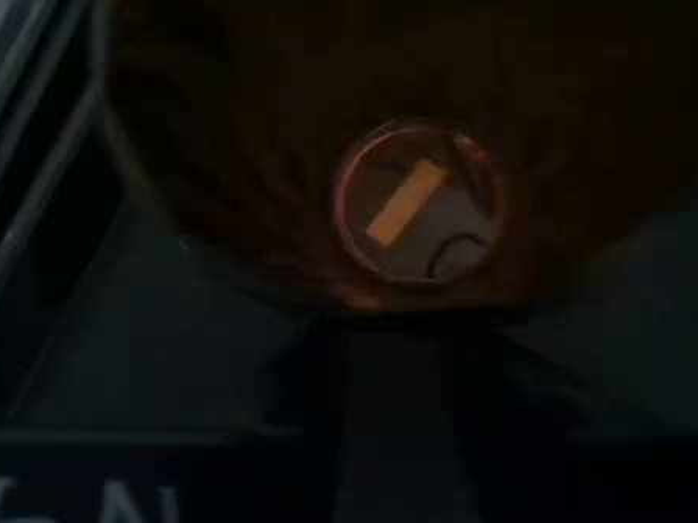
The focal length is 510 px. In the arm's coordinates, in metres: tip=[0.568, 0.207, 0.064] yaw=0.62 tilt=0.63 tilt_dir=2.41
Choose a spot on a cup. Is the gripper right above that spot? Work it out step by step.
Cup: pixel (418, 210)
Where the gripper would land: (416, 353)
Error right in the picture ≈ 0.002 m
Error up in the picture ≈ 0.044 m
Picture right, in the arm's axes = (cos(yaw), sin(yaw)) = (cos(0.62), sin(0.62)) = (0.814, 0.581)
Picture up, in the arm's axes = (-sin(yaw), cos(yaw)) = (-0.581, 0.814)
Move = error right × picture right + error up × picture up = 0.002 × (0.814, 0.581) + 0.044 × (-0.581, 0.814) = (-0.024, 0.037) m
Target = tip + move = (0.568, 0.207) + (-0.024, 0.037) = (0.544, 0.244) m
Distance to move = √((-0.024)² + 0.037²) = 0.044 m
Lined up (within 0.02 m)? 0.044 ≥ 0.02, so no
